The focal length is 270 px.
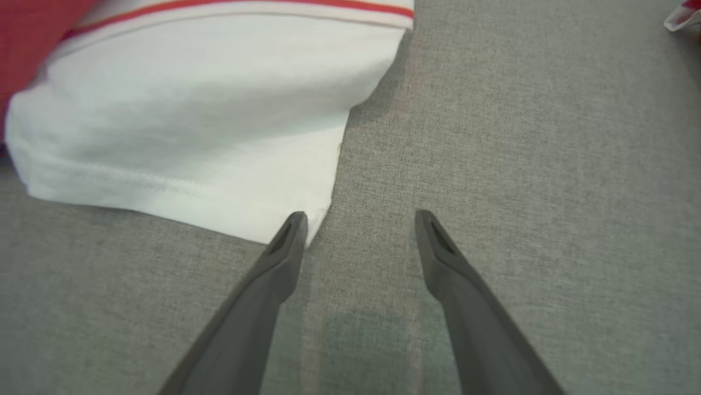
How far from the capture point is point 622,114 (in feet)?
0.453

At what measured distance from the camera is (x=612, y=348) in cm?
10.3

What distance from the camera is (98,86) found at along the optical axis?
3.63 inches

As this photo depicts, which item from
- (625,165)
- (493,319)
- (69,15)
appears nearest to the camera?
(493,319)

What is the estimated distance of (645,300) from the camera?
4.27 inches

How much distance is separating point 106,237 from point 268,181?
0.253ft

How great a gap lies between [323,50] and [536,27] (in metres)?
0.145

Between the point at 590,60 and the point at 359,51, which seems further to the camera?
the point at 590,60

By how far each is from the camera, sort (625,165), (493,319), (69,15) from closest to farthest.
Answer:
1. (493,319)
2. (69,15)
3. (625,165)

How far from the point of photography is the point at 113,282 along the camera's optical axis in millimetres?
112

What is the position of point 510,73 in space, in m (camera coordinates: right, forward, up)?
(0.088, 0.145, 0.067)

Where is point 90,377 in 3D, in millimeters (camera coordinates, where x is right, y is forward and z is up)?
(-107, 104, -75)

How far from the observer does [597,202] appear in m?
0.121

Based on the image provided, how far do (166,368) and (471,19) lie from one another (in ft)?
0.775

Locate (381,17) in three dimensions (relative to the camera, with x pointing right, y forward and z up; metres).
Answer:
(0.013, 0.109, 0.073)

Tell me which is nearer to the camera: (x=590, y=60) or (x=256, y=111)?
(x=256, y=111)

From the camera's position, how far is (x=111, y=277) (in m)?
0.112

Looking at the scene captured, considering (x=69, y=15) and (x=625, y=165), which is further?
(x=625, y=165)

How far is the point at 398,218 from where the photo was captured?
0.117 meters

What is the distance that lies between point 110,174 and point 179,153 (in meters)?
0.027

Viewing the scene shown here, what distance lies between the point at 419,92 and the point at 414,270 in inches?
3.50

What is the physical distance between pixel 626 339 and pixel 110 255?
22.2 cm

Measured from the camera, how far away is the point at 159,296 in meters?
0.110
